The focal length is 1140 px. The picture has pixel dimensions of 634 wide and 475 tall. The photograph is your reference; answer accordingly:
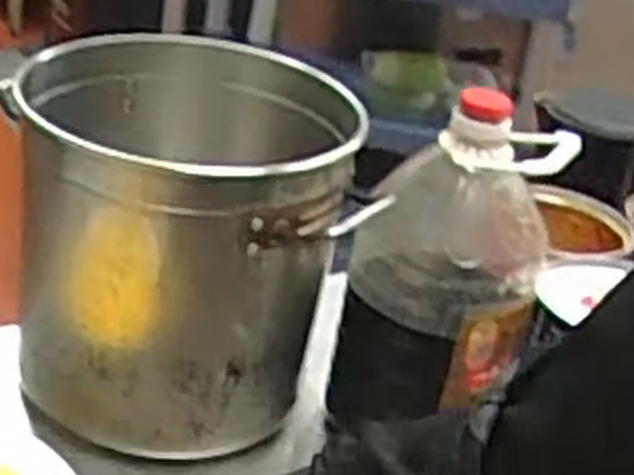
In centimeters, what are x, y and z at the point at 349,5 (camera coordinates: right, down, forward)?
(7.9, -58.5, 289.3)

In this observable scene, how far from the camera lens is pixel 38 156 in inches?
36.38

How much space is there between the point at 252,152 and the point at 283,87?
105 mm

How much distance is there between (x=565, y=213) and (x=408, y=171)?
14.65 inches

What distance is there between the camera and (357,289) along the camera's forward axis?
1037 mm

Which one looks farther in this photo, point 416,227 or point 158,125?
point 158,125

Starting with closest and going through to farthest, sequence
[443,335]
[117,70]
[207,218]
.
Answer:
[207,218], [443,335], [117,70]

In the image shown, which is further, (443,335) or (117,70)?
(117,70)

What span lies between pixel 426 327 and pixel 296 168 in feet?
0.662

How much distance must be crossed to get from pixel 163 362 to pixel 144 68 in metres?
0.326

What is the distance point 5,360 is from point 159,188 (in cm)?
34.8

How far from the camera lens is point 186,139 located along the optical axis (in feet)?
3.911

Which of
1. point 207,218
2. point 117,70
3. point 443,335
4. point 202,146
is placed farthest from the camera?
point 202,146

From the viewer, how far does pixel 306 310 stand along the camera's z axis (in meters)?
1.009

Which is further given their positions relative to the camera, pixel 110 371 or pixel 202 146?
pixel 202 146

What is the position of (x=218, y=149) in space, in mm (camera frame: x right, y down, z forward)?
(-106, -95, 1227)

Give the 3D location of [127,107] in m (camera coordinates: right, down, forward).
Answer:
(-0.193, -0.133, 1.149)

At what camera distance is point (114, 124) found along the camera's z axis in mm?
1164

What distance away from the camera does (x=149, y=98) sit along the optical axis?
1.150 metres

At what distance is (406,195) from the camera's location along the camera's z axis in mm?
1003

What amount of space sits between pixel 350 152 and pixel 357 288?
0.136 m

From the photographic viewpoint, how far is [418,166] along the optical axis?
1.031 metres

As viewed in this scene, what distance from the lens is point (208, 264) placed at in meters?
0.911
